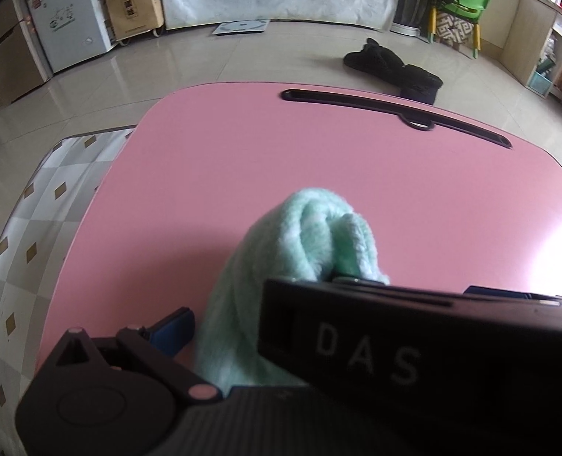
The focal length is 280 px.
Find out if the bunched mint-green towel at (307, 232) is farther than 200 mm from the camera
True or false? False
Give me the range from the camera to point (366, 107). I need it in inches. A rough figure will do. I'd estimate 10 in.
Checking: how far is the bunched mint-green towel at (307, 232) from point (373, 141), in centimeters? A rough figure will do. They're about 17 cm apart.
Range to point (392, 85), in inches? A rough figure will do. Close to 31 in.
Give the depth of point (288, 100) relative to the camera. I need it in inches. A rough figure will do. Around 10 in.
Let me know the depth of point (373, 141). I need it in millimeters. Its depth is about 230 mm.
